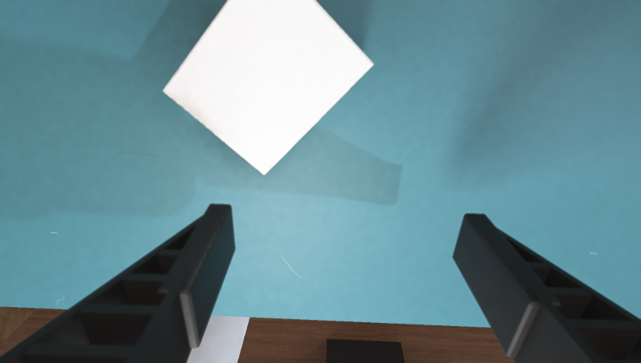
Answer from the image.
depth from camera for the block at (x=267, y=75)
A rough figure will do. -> Looks like 8cm.
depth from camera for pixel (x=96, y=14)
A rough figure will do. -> Looks like 10cm.
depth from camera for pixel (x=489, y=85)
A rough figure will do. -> Looks like 10cm.
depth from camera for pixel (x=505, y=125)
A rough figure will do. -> Looks like 11cm.
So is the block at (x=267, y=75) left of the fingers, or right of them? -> For the block at (x=267, y=75), it's left.
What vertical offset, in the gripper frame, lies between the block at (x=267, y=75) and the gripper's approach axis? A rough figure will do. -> About 4cm up.
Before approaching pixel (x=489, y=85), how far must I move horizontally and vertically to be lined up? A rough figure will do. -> You'd go 5cm to the right and 4cm up.
